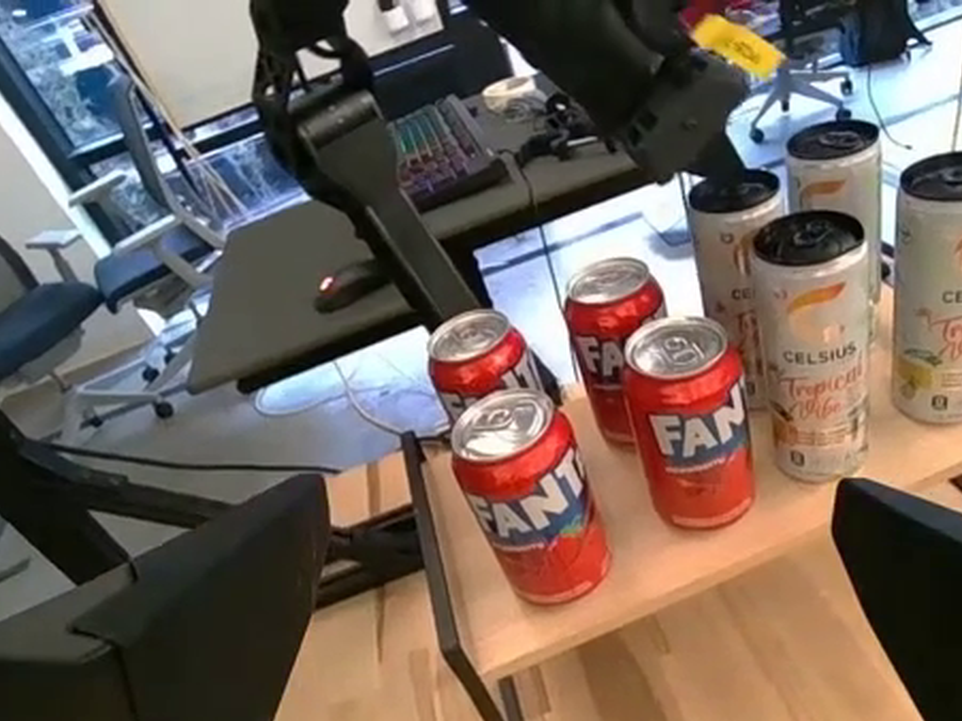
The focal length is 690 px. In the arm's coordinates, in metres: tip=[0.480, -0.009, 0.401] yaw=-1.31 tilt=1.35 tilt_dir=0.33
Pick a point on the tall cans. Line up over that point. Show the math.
Tall cans: at (809, 344)
Going straight down, the gripper lands: below the image
Error right in the image ~ 0.097 m
Error up in the image ~ 0.230 m
Image right, in the arm's axes = (cos(yaw), sin(yaw)) = (cos(-1.31), sin(-1.31)) = (0.258, -0.966)
Image up, in the arm's axes = (-sin(yaw), cos(yaw)) = (0.966, 0.258)
Move = error right * image right + error up * image up = 0.097 * (0.258, -0.966) + 0.230 * (0.966, 0.258) = (0.247, -0.034) m
Goal = tip + move = (0.480, -0.009) + (0.247, -0.034) = (0.727, -0.043) m
Distance to move = sqrt(0.247**2 + (-0.034)**2) = 0.249 m
Lined up before moving (within 0.02 m)? 0.249 >= 0.02, so no
